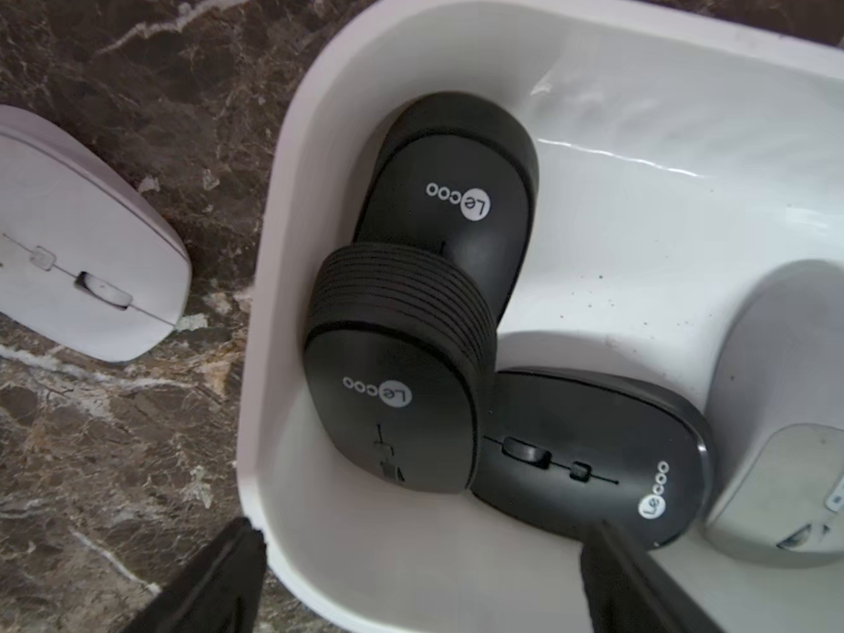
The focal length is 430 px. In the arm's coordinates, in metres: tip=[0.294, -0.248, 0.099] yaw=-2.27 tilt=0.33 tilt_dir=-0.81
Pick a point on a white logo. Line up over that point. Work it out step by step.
White logo: pixel (392, 390)
Going straight down, the gripper lands at: (419, 454)
Gap right in the picture ≈ -0.007 m
Gap up in the picture ≈ 0.023 m
Picture right, in the arm's axes = (cos(yaw), sin(yaw)) = (cos(-2.27), sin(-2.27)) = (-0.644, -0.765)
Picture up, in the arm's axes = (-sin(yaw), cos(yaw)) = (0.765, -0.644)
Move = gap right * picture right + gap up * picture up = -0.007 * (-0.644, -0.765) + 0.023 * (0.765, -0.644) = (0.022, -0.009) m
Target = tip + move = (0.294, -0.248) + (0.022, -0.009) = (0.316, -0.257) m
Length of the move = sqrt(0.022^2 + (-0.009)^2) = 0.024 m
Already lined up (within 0.02 m)? 0.024 >= 0.02, so no
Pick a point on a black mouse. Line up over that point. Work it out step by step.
Black mouse: pixel (597, 443)
Going straight down, the gripper lands at: (419, 454)
Gap right in the picture ≈ 0.065 m
Gap up in the picture ≈ -0.007 m, after correcting for the viewing angle (in raw pixels, the point is above the landing spot)
Picture right, in the arm's axes = (cos(yaw), sin(yaw)) = (cos(-2.27), sin(-2.27)) = (-0.644, -0.765)
Picture up, in the arm's axes = (-sin(yaw), cos(yaw)) = (0.765, -0.644)
Move = gap right * picture right + gap up * picture up = 0.065 * (-0.644, -0.765) + (-0.007) * (0.765, -0.644) = (-0.047, -0.045) m
Target = tip + move = (0.294, -0.248) + (-0.047, -0.045) = (0.247, -0.293) m
Length of the move = sqrt((-0.047)^2 + (-0.045)^2) = 0.065 m
Already lined up (within 0.02 m)? 0.065 >= 0.02, so no
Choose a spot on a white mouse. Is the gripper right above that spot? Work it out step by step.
White mouse: pixel (24, 216)
Going straight down, the gripper lands at: (419, 454)
Gap right in the picture ≈ -0.125 m
Gap up in the picture ≈ 0.068 m
Picture right, in the arm's axes = (cos(yaw), sin(yaw)) = (cos(-2.27), sin(-2.27)) = (-0.644, -0.765)
Picture up, in the arm's axes = (-sin(yaw), cos(yaw)) = (0.765, -0.644)
Move = gap right * picture right + gap up * picture up = -0.125 * (-0.644, -0.765) + 0.068 * (0.765, -0.644) = (0.133, 0.052) m
Target = tip + move = (0.294, -0.248) + (0.133, 0.052) = (0.427, -0.196) m
Length of the move = sqrt(0.133^2 + 0.052^2) = 0.143 m
Lined up (within 0.02 m)? 0.143 >= 0.02, so no
